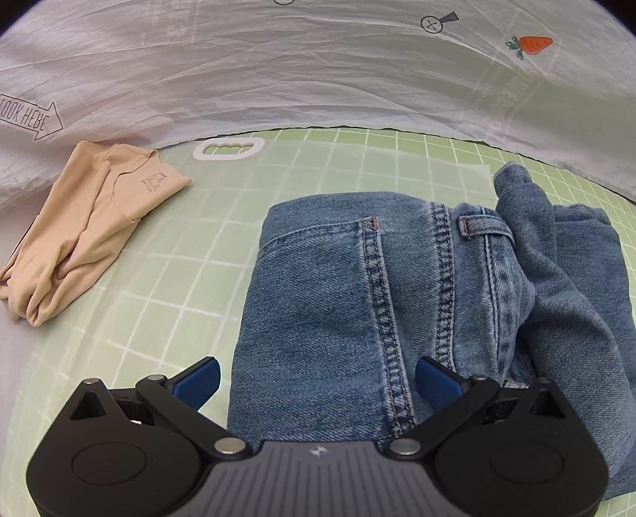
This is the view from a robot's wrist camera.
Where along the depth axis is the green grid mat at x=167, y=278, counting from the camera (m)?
Approx. 0.223 m
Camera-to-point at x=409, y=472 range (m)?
Approx. 0.050 m
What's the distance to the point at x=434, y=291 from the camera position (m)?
Approx. 0.142 m
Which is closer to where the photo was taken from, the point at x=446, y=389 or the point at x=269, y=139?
The point at x=446, y=389
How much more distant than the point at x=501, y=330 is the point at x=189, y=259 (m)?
Approx. 0.102 m
